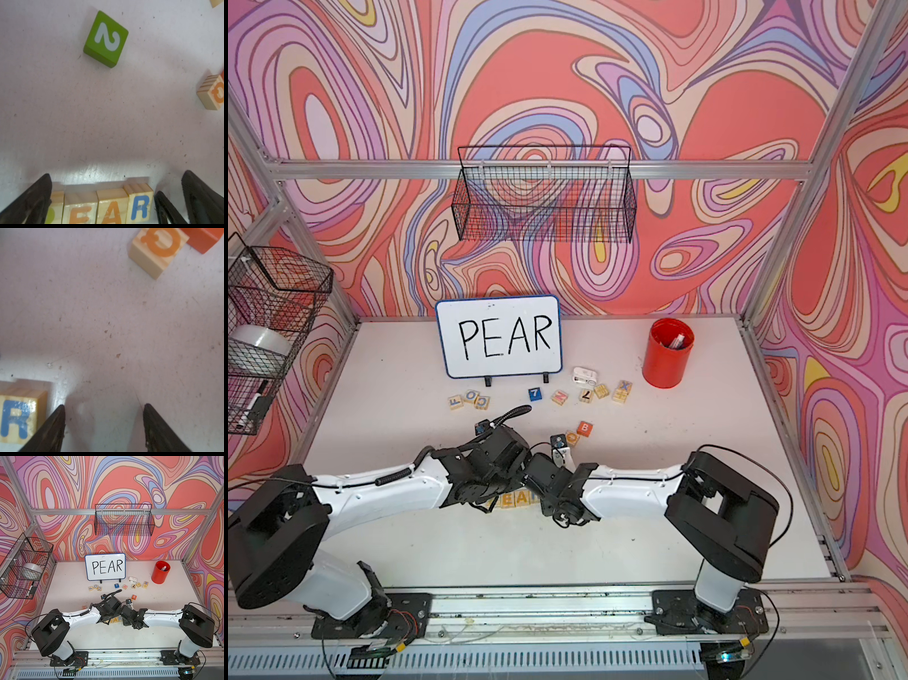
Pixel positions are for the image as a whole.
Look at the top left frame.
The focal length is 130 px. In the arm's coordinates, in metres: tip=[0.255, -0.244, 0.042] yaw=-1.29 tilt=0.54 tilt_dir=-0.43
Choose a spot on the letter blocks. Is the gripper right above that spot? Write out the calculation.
Letter blocks: pixel (87, 197)
Spot straight below the gripper: (100, 162)
Gap right in the image ~ -0.015 m
Gap up in the image ~ -0.026 m
Image right, in the arm's axes = (cos(yaw), sin(yaw)) = (cos(-1.29), sin(-1.29)) = (0.277, -0.961)
Image up, in the arm's axes = (-sin(yaw), cos(yaw)) = (0.961, 0.277)
Move = gap right * image right + gap up * image up = -0.015 * (0.277, -0.961) + (-0.026) * (0.961, 0.277) = (-0.029, 0.007) m
New position = tip + move = (0.255, -0.244) + (-0.029, 0.007) = (0.226, -0.237) m
Distance to move = sqrt((-0.029)**2 + 0.007**2) = 0.030 m
Lined up (within 0.02 m)? 0.030 >= 0.02, so no
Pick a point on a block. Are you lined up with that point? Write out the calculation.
Block: pixel (111, 197)
Spot straight below the gripper: (100, 162)
Gap right in the image ~ 0.007 m
Gap up in the image ~ -0.028 m
Image right, in the arm's axes = (cos(yaw), sin(yaw)) = (cos(-1.29), sin(-1.29)) = (0.277, -0.961)
Image up, in the arm's axes = (-sin(yaw), cos(yaw)) = (0.961, 0.277)
Move = gap right * image right + gap up * image up = 0.007 * (0.277, -0.961) + (-0.028) * (0.961, 0.277) = (-0.025, -0.014) m
New position = tip + move = (0.255, -0.244) + (-0.025, -0.014) = (0.230, -0.258) m
Distance to move = sqrt((-0.025)**2 + (-0.014)**2) = 0.029 m
Lined up (within 0.02 m)? 0.029 >= 0.02, so no
